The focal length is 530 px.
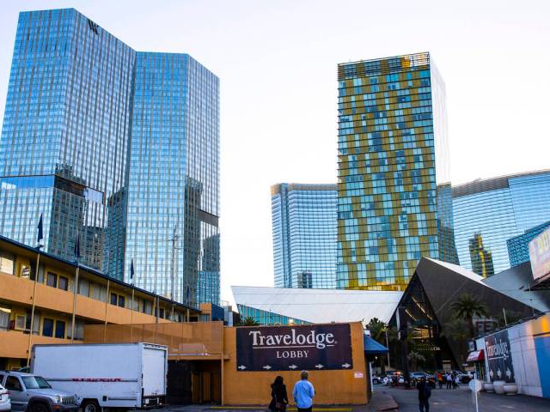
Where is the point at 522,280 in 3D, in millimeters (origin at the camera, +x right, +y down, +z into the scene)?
(33813, 10142, 72986)

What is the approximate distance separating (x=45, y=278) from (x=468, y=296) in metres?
54.6

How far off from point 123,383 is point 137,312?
2674 centimetres

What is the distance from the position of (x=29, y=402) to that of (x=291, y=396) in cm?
1473

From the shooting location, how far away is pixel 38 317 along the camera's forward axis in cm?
3573

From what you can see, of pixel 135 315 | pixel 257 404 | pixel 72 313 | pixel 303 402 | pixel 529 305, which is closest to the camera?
pixel 303 402

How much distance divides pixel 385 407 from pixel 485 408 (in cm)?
476

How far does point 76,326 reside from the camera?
40451mm

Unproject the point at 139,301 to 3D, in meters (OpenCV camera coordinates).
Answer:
(-12.76, 9.03, 50.30)

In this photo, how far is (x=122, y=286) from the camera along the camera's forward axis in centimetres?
4458

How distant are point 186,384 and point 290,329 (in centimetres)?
702

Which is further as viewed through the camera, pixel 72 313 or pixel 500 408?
pixel 72 313

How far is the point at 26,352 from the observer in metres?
32.9

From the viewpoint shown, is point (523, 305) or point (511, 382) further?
point (523, 305)

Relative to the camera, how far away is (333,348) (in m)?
30.4

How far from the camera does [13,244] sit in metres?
31.6

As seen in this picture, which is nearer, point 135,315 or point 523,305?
point 135,315

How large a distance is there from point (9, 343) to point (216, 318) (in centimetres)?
4962

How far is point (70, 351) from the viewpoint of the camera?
77.0 feet

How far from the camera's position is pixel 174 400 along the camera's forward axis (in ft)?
102

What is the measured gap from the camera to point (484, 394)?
3943cm

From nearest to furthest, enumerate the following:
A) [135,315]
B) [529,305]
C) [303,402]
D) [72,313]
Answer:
[303,402] → [72,313] → [135,315] → [529,305]

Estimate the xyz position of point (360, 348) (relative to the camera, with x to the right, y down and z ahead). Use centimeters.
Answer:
(481, 800, 3008)
